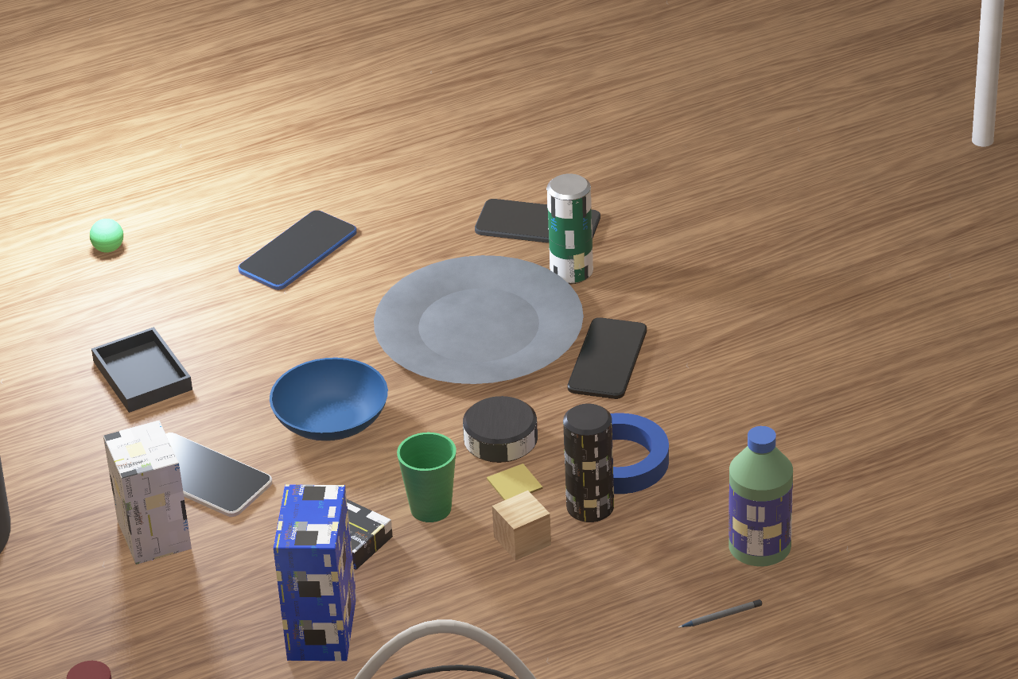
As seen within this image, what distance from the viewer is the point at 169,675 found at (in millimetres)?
3013

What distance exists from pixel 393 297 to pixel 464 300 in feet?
0.287

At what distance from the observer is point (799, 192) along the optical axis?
11.990 feet

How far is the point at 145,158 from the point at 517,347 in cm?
65.3

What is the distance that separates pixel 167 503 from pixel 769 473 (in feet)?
2.146

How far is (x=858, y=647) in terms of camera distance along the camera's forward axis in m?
3.003

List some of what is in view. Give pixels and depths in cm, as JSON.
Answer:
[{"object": "plate", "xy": [478, 320], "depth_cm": 346.5}, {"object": "tile", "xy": [514, 482], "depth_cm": 322.9}]

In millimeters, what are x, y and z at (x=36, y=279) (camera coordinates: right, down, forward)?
(-590, -75, 3574)

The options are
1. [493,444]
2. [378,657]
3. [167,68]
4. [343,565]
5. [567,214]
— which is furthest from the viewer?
[167,68]

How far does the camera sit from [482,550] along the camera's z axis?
314.6 centimetres

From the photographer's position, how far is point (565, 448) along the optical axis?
312.5 centimetres

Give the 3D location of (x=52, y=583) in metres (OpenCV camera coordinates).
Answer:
(-0.500, 0.267, 3.133)

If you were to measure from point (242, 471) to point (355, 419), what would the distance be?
0.508 ft

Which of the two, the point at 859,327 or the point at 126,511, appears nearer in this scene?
the point at 126,511

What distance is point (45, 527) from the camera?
10.518 feet

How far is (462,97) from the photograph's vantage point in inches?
151.94

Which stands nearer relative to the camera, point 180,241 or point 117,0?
point 180,241

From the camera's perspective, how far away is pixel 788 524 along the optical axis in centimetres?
309.1
